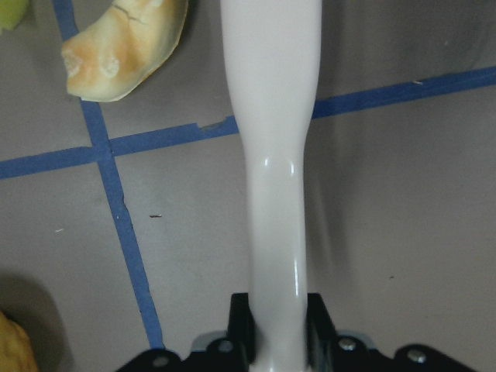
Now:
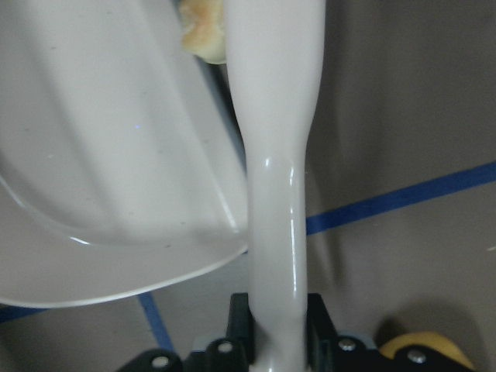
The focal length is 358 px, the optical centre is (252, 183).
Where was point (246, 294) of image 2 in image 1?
on the gripper
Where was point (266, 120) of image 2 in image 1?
moved
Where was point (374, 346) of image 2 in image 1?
on the gripper
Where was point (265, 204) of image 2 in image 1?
moved
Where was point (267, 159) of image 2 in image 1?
moved
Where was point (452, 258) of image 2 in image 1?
[35, 243]
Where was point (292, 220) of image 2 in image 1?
moved
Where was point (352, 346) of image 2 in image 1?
on the gripper
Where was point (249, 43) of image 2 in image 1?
moved
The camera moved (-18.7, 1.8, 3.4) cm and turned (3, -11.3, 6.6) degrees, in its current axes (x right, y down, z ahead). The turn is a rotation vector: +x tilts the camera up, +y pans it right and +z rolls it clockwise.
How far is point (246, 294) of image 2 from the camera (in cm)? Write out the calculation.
Same point in image 1: it moves with the camera, so can't triangulate
Estimated depth ≈ 15.6 cm
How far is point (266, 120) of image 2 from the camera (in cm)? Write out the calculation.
Same point in image 1: it moved, so can't triangulate
Estimated depth ≈ 13.1 cm
